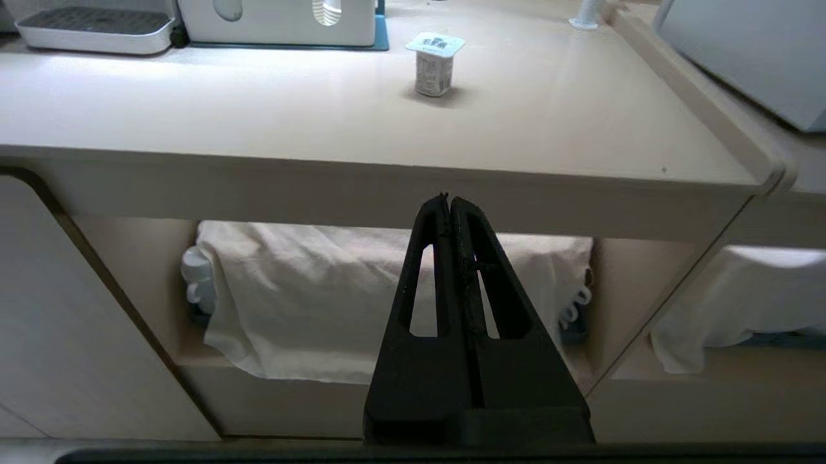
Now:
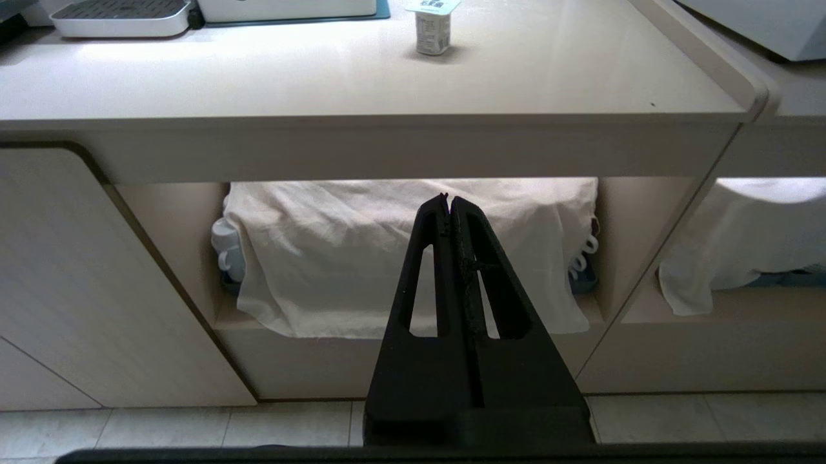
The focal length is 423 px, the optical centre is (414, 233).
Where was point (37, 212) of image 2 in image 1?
out of view
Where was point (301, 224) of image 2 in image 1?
[280, 258]
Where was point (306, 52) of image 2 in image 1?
[296, 83]
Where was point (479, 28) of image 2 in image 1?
[481, 67]
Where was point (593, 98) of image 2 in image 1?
[601, 159]
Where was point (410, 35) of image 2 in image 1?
[408, 72]
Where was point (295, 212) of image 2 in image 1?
[274, 245]
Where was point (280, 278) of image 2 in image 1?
[253, 313]
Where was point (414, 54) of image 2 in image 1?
[412, 93]
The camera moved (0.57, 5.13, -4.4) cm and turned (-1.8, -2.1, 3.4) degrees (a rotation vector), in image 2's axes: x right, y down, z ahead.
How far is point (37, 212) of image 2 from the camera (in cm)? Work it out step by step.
Same point in image 1: out of view, so can't triangulate
Estimated depth ~ 57.8 cm
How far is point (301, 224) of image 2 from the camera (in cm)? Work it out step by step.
Same point in image 1: (280, 258)
Lens distortion: small
Corrected for the turn = (280, 258) rotated by (1.8, 2.1, -3.4) degrees = (298, 252)
Disparity in y = 252 - 224 = 28 px
Pixels from centre = 252 - 233 = 19 px
Depth = (focal length * move down - pixels from centre * move ahead) / disparity = (423 * 5.13 - 19 * (-4.4)) / 28 = (2169.99 - (-83.6)) / 28 = 2253.59 / 28 = 80.5 cm
